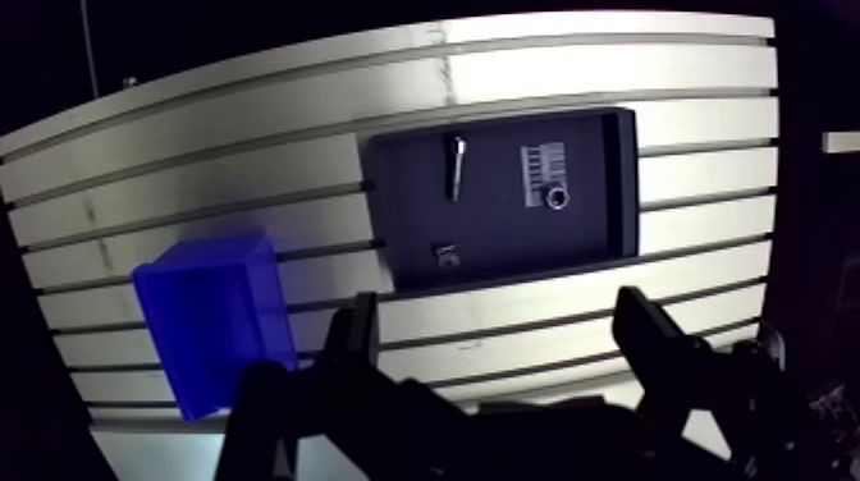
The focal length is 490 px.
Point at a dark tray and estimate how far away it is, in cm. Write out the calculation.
Location: (515, 239)
Edge pixels: (371, 215), (637, 181)
Size in pixels = sqrt((637 - 371)**2 + (215 - 181)**2) = 268 px
Physical size ~ 22.0 cm
Distance = focal length * physical size / size in pixels = 490 * 22.0 / 268 = 40.2 cm
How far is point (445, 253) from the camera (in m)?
0.405
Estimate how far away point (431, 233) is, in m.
0.402
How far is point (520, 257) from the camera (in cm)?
41.0
